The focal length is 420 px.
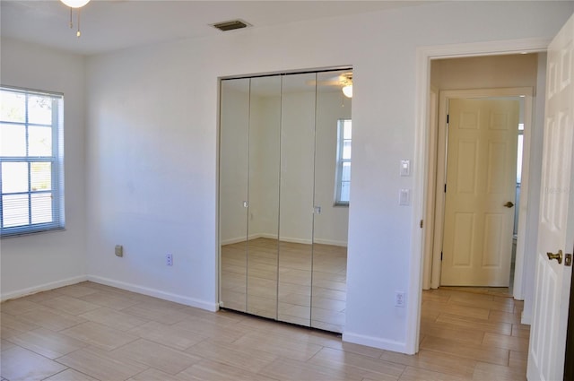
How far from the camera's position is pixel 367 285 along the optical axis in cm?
315

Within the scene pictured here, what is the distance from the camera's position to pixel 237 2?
115 inches

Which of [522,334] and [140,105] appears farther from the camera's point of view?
[140,105]

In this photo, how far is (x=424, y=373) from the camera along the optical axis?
8.99 feet

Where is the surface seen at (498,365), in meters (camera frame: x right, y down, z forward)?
(1.43, 1.18, 2.87)

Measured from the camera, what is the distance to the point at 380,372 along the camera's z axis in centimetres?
274

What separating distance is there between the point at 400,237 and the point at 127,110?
2.97m

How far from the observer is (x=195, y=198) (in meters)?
3.91

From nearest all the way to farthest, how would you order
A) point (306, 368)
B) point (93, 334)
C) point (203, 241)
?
point (306, 368) → point (93, 334) → point (203, 241)

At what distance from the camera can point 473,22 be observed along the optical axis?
274 cm

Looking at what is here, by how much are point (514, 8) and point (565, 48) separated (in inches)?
24.6

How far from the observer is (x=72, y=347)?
3049mm

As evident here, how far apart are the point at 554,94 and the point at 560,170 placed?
482 millimetres

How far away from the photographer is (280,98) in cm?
351

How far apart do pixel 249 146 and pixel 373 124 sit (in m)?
1.14

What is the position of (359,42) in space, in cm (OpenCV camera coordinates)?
(53, -108, 309)

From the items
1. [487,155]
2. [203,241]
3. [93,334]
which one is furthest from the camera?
[487,155]

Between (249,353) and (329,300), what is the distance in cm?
79

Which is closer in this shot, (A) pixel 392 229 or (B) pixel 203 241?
(A) pixel 392 229

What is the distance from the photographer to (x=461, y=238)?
4684mm

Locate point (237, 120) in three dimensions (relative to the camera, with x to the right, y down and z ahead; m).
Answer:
(-0.44, -0.62, 3.73)

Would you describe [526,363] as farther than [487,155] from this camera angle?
No

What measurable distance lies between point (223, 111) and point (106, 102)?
5.03 feet
